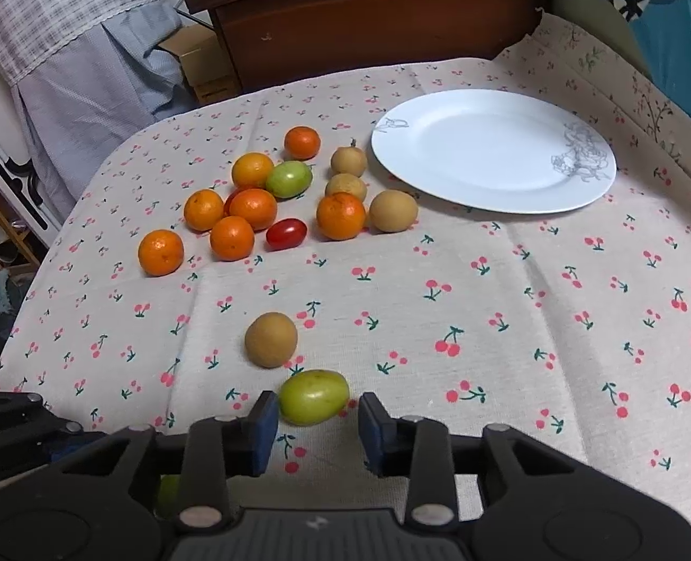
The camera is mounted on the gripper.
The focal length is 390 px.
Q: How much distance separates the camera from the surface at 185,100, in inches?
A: Somewhere near 27.2 inches.
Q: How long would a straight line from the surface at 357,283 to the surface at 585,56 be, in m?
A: Somewhere around 0.349 meters.
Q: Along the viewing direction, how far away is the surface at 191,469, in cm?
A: Estimated at 6.7 centimeters.
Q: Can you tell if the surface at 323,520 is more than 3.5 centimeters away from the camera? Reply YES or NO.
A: YES.
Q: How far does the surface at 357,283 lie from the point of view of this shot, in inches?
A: The depth is 9.0 inches.
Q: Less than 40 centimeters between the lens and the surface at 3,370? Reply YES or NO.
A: YES.
